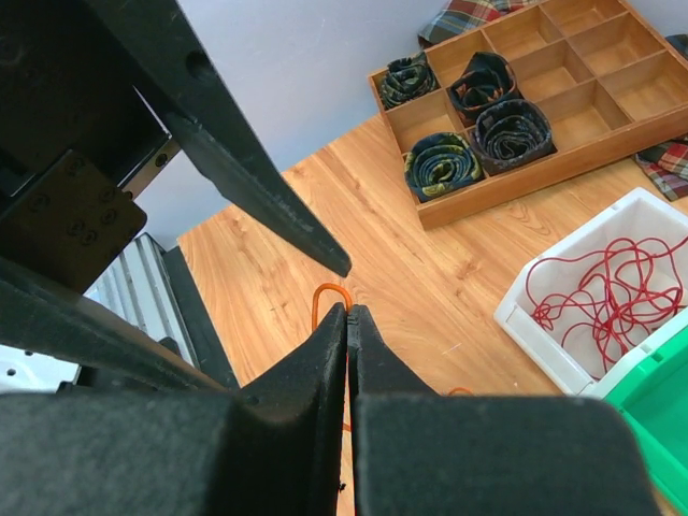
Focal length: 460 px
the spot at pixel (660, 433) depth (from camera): 37.1 centimeters
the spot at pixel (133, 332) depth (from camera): 14.1 centimeters
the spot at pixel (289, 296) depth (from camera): 57.4 centimeters
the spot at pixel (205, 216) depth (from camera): 74.5 centimeters
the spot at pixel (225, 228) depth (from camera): 68.0 centimeters
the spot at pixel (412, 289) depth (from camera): 52.7 centimeters
